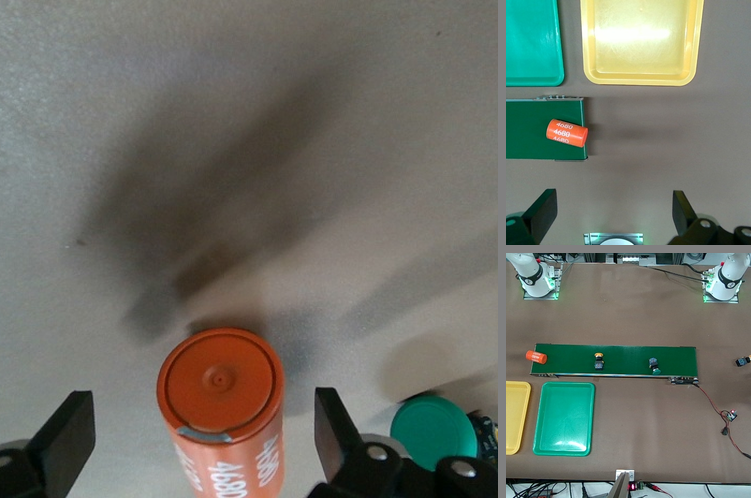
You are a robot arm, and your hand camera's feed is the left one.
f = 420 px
vertical gripper-frame offset to the green button at pixel (433, 440), in inches? Don't use digits. -> One inch down.
gripper to the green button at pixel (433, 440): go left or go right? -> Right.
If the gripper moves 0.29 inches in the direction it points, is it still short of the green button at pixel (433, 440), or not? -> Yes.
In this camera frame, is the orange cylinder at pixel (220, 396) above or below where the gripper is pointing, i.e. should it move up or down? -> Up.
